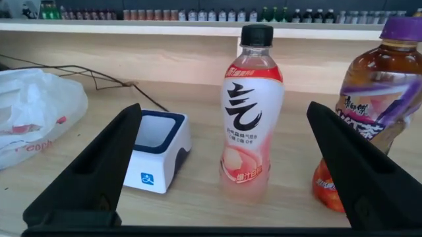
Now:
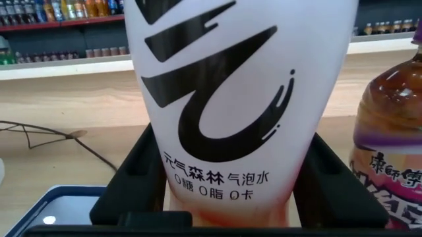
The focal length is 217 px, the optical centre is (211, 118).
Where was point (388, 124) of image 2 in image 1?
[355, 80]
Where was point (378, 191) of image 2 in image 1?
[345, 118]
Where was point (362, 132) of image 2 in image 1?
[344, 86]
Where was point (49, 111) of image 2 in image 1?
[110, 62]
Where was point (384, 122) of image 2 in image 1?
[354, 79]
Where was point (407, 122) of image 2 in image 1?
[364, 79]
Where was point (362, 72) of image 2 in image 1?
hidden
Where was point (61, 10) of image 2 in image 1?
out of view
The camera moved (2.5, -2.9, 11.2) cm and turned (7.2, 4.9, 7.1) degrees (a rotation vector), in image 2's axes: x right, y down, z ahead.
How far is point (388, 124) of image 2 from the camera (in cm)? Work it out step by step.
Match in image 1: (355, 80)
Lens distortion: small
Corrected for the turn = (355, 80) rotated by (-7.2, -4.9, -7.1) degrees = (324, 94)
Disparity in x = 324 - 388 = -64 px
Pixels from centre = 324 - 211 = 113 px
Depth = (focal length * move right - pixels from centre * move ahead) / disparity = (217 * 2.5 - 113 * 11.2) / (-64) = (542.5 - 1265.6) / (-64) = -723.1 / (-64) = 11.3 cm
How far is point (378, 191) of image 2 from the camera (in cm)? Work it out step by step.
Match in image 1: (345, 118)
Lens distortion: small
Corrected for the turn = (345, 118) rotated by (-7.2, -4.9, -7.1) degrees = (322, 130)
Disparity in y = 130 - 191 = -61 px
Pixels from centre = 130 - 118 = 12 px
Depth = (focal length * move down - pixels from centre * move ahead) / disparity = (217 * (-2.9) - 12 * 11.2) / (-61) = (-629.3 - 134.4) / (-61) = -763.7 / (-61) = 12.5 cm
